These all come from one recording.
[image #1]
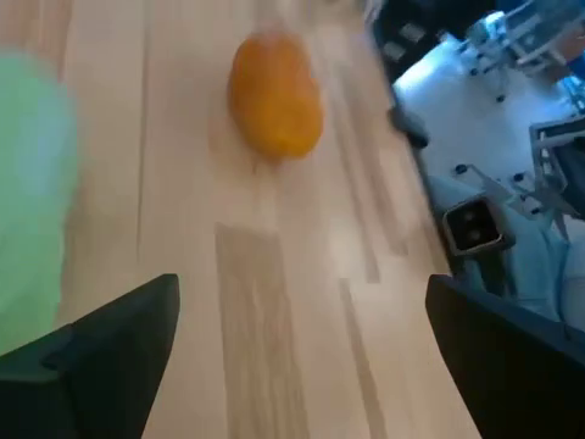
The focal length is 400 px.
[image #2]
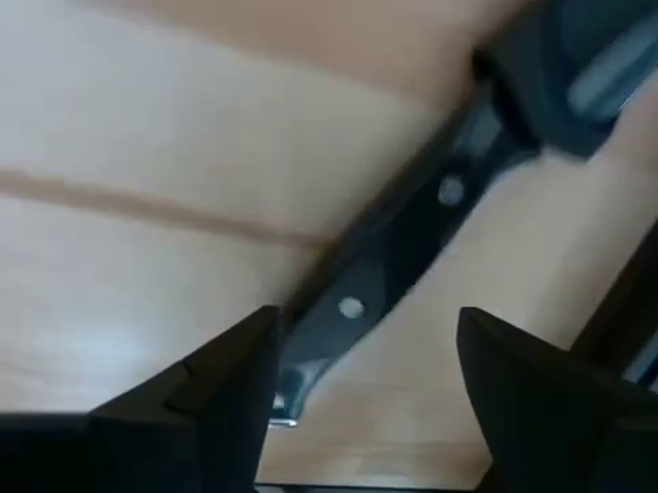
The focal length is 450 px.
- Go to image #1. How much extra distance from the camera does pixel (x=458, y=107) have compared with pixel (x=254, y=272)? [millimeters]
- 2882 millimetres behind.
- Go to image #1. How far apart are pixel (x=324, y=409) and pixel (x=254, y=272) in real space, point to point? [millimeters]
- Close to 85 millimetres.
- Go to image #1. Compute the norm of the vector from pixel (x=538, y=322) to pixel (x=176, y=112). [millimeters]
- Somewhere around 229 millimetres.
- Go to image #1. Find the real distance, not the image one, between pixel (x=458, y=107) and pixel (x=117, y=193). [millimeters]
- That's roughly 3329 millimetres.
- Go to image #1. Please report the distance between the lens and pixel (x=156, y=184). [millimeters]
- Somewhere near 217 millimetres.
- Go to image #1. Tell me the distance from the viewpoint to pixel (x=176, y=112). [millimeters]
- That's 250 millimetres.
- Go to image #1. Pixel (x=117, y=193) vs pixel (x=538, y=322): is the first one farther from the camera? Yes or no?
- yes
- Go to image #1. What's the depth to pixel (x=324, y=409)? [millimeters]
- Around 218 millimetres.
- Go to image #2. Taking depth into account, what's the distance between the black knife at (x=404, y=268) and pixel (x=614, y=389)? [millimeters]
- Roughly 54 millimetres in a straight line.
